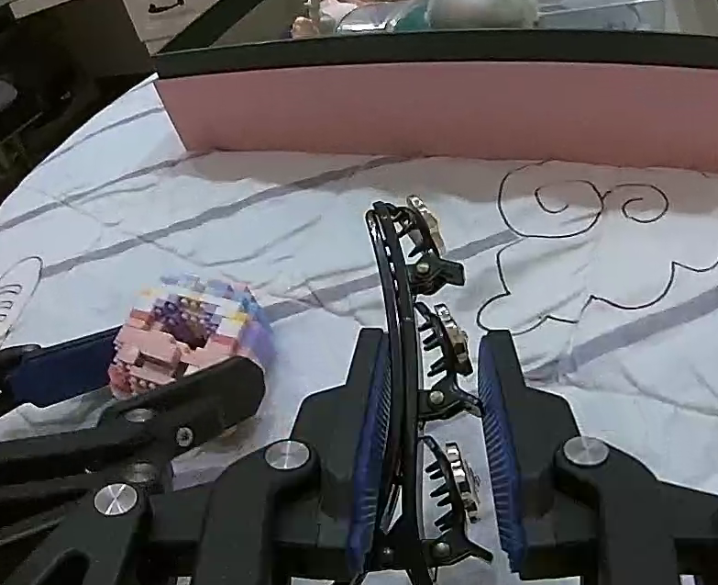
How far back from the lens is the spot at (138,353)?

17 cm

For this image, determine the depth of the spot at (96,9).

197 cm

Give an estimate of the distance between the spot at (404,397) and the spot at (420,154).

15 cm

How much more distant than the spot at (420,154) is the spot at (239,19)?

7 cm

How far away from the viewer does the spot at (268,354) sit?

18 cm

